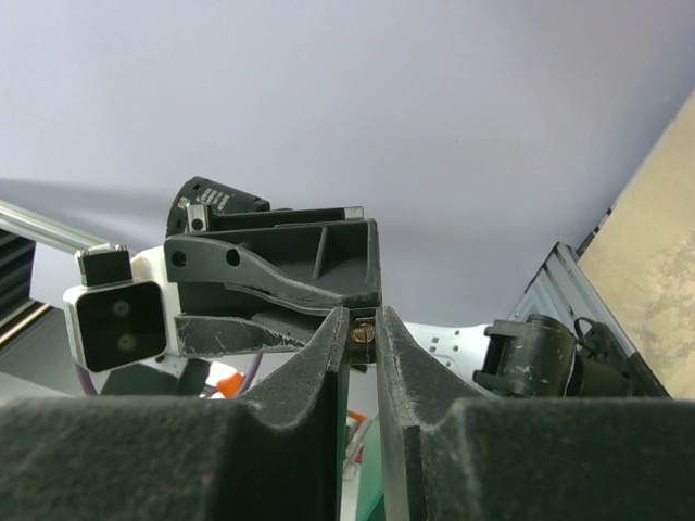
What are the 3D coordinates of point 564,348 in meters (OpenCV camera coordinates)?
(0.195, 0.079, 0.413)

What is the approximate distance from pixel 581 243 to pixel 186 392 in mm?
972

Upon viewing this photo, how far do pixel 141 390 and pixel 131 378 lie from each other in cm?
3.8

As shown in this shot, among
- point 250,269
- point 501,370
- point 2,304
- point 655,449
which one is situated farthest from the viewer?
point 2,304

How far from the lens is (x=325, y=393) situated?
0.272 ft

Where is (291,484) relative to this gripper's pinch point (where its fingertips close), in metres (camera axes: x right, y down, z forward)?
(-0.011, 0.009, -0.095)

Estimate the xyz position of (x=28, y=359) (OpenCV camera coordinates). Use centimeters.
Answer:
(-210.2, 65.7, 316.0)

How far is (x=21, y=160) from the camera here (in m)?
0.75

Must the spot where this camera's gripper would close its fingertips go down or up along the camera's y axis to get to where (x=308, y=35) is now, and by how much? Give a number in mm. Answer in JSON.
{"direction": "up", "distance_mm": 306}

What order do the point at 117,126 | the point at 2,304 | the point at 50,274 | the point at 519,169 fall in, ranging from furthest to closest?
the point at 2,304 > the point at 50,274 > the point at 117,126 > the point at 519,169

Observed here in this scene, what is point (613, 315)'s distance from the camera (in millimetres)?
530

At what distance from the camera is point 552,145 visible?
636mm

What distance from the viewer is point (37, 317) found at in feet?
11.20

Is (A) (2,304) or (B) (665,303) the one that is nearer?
(B) (665,303)

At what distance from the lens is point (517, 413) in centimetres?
3.3

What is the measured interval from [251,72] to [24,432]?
0.67 meters

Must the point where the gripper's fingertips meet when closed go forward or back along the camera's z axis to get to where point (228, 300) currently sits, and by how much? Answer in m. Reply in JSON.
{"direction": "forward", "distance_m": 0.069}

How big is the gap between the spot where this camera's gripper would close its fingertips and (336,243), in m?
0.07

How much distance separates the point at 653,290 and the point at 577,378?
141 mm

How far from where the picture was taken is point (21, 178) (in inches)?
30.01

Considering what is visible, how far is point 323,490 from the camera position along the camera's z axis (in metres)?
0.07

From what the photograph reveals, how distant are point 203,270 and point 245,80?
502 millimetres

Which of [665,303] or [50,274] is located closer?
[665,303]

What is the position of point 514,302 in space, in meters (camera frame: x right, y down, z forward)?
(0.273, 0.068, 0.759)

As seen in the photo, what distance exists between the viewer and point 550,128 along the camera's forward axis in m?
0.63

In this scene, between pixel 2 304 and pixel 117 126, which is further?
pixel 2 304

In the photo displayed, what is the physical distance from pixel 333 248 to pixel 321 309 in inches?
2.21
